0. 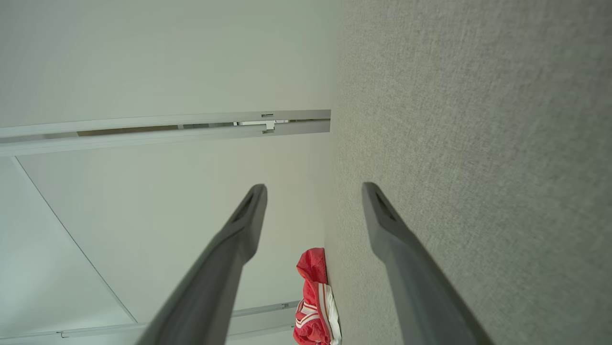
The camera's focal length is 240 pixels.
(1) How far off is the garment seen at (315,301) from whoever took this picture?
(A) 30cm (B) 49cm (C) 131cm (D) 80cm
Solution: B
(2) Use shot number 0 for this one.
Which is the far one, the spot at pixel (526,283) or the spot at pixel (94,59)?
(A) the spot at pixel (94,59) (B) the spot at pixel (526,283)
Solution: A
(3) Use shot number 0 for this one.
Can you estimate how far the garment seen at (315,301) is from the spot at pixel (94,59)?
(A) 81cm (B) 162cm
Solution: A
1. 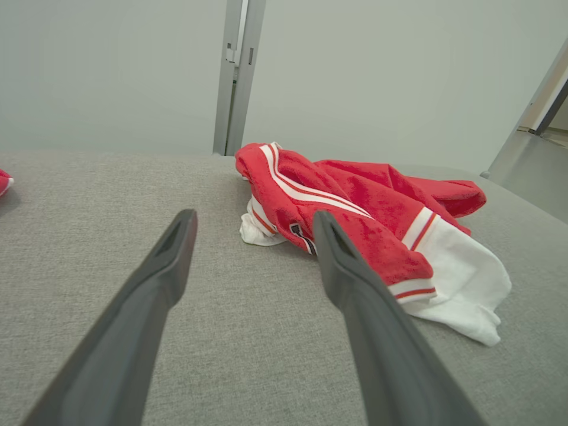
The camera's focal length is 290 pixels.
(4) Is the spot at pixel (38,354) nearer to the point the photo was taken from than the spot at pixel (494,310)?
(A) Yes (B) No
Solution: A
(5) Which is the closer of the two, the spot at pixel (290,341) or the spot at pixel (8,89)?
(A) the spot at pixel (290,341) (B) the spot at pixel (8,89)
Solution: A
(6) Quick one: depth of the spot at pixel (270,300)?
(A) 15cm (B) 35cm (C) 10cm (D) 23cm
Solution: D
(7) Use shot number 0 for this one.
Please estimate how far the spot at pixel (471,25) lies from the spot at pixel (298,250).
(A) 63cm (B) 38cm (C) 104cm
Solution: C
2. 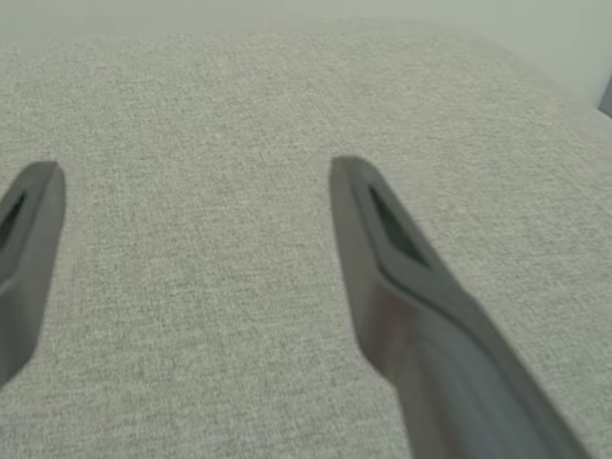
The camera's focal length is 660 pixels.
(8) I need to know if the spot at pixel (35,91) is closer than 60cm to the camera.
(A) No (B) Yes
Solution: B
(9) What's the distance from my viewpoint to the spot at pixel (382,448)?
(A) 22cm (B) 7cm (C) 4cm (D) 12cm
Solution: A
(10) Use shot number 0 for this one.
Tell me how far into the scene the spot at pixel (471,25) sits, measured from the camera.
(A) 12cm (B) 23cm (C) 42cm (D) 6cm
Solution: A
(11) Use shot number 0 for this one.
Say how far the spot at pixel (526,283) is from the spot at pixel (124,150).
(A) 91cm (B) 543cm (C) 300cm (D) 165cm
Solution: A
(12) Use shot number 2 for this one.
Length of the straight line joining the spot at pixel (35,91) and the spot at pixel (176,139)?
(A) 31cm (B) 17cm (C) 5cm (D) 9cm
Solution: D
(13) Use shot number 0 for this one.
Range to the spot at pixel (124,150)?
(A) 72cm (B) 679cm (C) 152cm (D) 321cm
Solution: A
